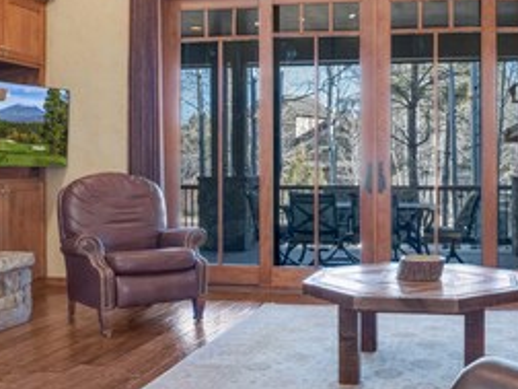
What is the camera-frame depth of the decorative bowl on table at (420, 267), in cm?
335.2
